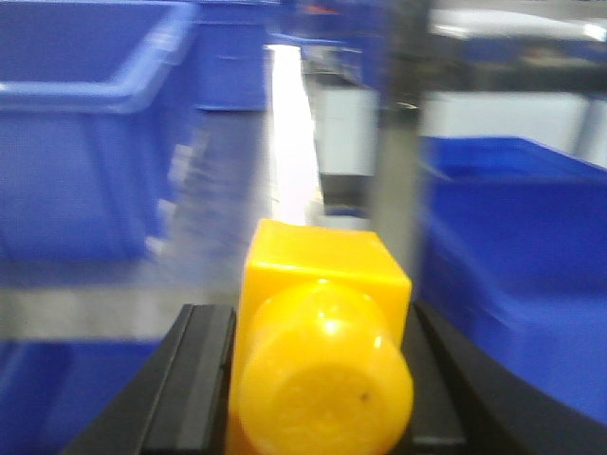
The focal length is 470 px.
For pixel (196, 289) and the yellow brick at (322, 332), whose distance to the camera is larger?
pixel (196, 289)
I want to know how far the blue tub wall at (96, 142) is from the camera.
364 mm
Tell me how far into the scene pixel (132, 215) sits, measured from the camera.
408 mm
